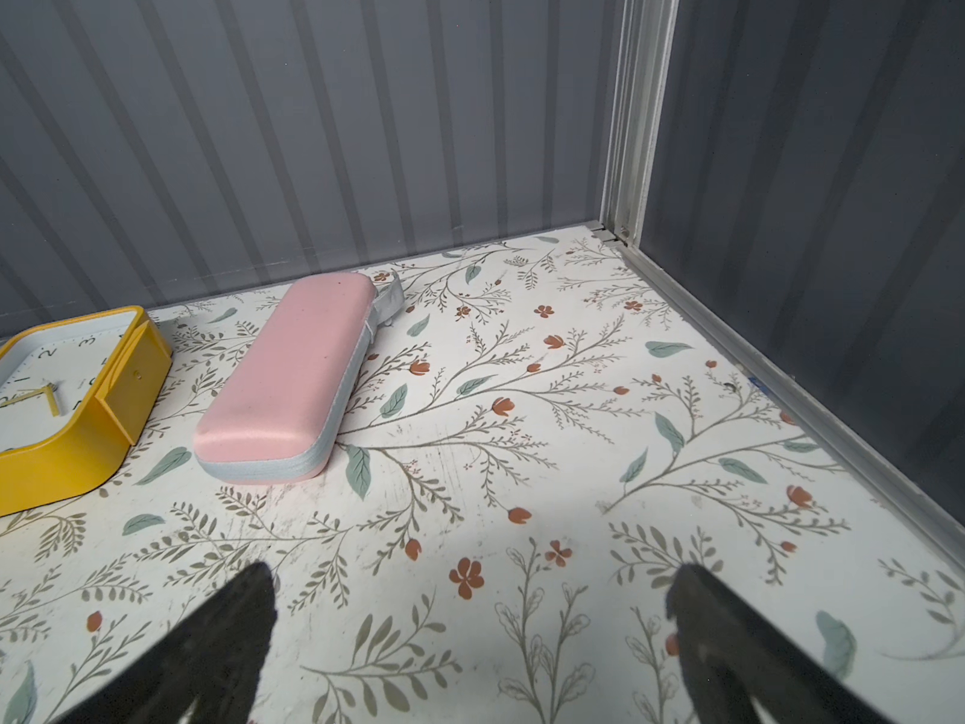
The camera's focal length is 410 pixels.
How far must the jaws travel forward to reach the level of the pale pink case at x=268, y=428? Tell me briefly.
Answer: Close to 11.9 cm.
Does the end effector have to travel left to line up with the pale pink case at x=268, y=428? Write 1 for yes and 0 for no.
Answer: 1
